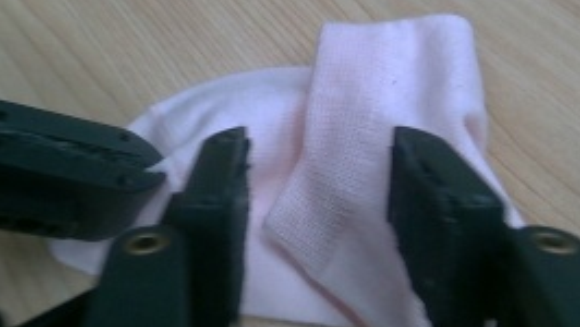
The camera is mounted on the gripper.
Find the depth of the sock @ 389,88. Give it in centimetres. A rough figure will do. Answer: Maybe 11 centimetres.
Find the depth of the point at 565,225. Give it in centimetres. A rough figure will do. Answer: Maybe 13 centimetres.
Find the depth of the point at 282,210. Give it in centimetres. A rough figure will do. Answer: Maybe 12 centimetres.
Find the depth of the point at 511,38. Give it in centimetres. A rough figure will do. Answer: Maybe 15 centimetres.
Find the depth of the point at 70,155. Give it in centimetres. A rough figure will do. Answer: Maybe 11 centimetres.
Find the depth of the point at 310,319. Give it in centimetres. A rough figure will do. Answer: Maybe 11 centimetres.
